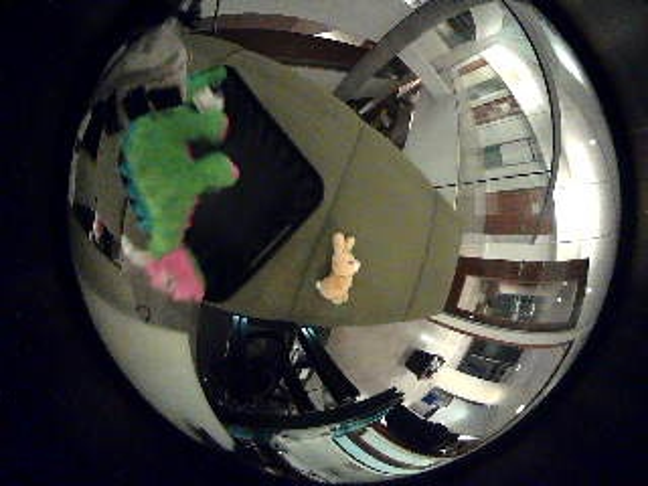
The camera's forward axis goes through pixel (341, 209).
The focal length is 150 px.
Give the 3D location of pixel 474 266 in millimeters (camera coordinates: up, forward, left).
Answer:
(-763, 1486, -1713)

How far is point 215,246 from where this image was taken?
27.7cm

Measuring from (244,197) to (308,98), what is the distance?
36.6 cm

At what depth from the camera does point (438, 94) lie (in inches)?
141.12

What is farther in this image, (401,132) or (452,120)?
(401,132)

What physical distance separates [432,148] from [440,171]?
2.616 ft

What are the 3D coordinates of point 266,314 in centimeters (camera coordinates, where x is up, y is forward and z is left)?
(-29.3, 33.1, 21.0)

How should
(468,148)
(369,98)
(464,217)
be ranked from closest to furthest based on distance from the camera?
(464,217) < (468,148) < (369,98)

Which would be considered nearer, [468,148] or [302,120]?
[302,120]

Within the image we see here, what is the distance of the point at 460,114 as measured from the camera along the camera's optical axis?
9.008 feet

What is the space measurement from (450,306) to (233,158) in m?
2.399

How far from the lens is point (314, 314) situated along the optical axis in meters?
0.400

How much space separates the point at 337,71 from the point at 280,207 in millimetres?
5184

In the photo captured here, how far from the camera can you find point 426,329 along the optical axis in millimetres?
1530

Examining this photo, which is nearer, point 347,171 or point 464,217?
point 347,171

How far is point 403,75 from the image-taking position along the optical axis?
4257 mm

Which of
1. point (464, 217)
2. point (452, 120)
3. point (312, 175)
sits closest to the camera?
point (312, 175)

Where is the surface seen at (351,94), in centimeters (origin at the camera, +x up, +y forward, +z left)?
(350.6, 401.3, -25.6)

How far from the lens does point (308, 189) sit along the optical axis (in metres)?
0.317

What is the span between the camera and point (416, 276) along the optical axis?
654mm

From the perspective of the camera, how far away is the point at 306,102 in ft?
1.362

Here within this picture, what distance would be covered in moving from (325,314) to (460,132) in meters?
3.966

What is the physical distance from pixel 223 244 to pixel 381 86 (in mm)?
6105
